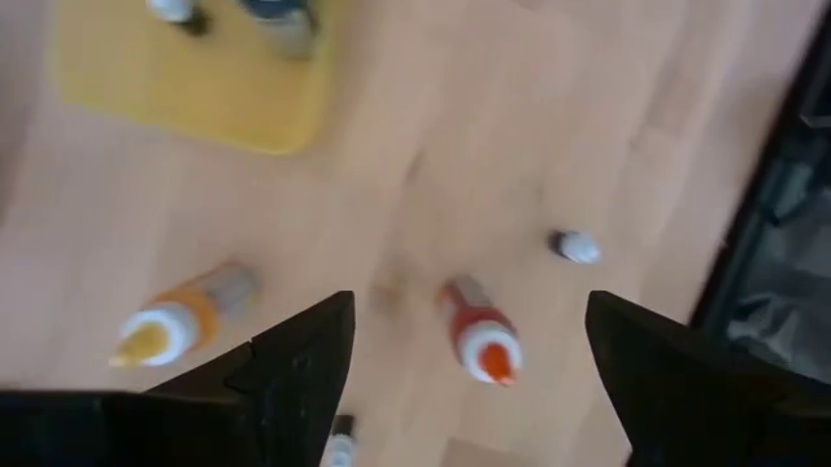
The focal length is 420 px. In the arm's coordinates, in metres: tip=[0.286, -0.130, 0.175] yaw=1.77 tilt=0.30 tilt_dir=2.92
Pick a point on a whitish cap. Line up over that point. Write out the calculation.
Whitish cap: pixel (175, 323)
Where the gripper would land: (401, 246)
Error right in the image ≈ -0.112 m
Error up in the image ≈ -0.026 m
Image right, in the arm's axes = (cos(yaw), sin(yaw)) = (cos(1.77), sin(1.77)) = (-0.198, 0.980)
Image up, in the arm's axes = (-sin(yaw), cos(yaw)) = (-0.980, -0.198)
Move = error right * image right + error up * image up = -0.112 * (-0.198, 0.980) + (-0.026) * (-0.980, -0.198) = (0.048, -0.105) m
Goal = tip + move = (0.286, -0.130) + (0.048, -0.105) = (0.334, -0.235) m
Distance to move = sqrt(0.048^2 + (-0.105)^2) = 0.115 m
Lined up before the move (within 0.02 m)? 0.115 >= 0.02, so no
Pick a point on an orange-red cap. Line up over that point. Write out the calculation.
Orange-red cap: pixel (496, 362)
Where the gripper would land: (401, 246)
Error right in the image ≈ 0.037 m
Error up in the image ≈ -0.048 m
Image right, in the arm's axes = (cos(yaw), sin(yaw)) = (cos(1.77), sin(1.77)) = (-0.198, 0.980)
Image up, in the arm's axes = (-sin(yaw), cos(yaw)) = (-0.980, -0.198)
Move = error right * image right + error up * image up = 0.037 * (-0.198, 0.980) + (-0.048) * (-0.980, -0.198) = (0.040, 0.046) m
Goal = tip + move = (0.286, -0.130) + (0.040, 0.046) = (0.326, -0.084) m
Distance to move = sqrt(0.040^2 + 0.046^2) = 0.061 m
Lined up before the move (within 0.02 m)? 0.061 >= 0.02, so no
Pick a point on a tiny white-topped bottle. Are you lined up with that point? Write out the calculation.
Tiny white-topped bottle: pixel (575, 244)
Where the gripper would land: (401, 246)
Error right in the image ≈ 0.119 m
Error up in the image ≈ 0.000 m
Image right, in the arm's axes = (cos(yaw), sin(yaw)) = (cos(1.77), sin(1.77)) = (-0.198, 0.980)
Image up, in the arm's axes = (-sin(yaw), cos(yaw)) = (-0.980, -0.198)
Move = error right * image right + error up * image up = 0.119 * (-0.198, 0.980) + 0.000 * (-0.980, -0.198) = (-0.024, 0.117) m
Goal = tip + move = (0.286, -0.130) + (-0.024, 0.117) = (0.262, -0.013) m
Distance to move = sqrt((-0.024)^2 + 0.117^2) = 0.119 m
Lined up (within 0.02 m)? 0.119 >= 0.02, so no
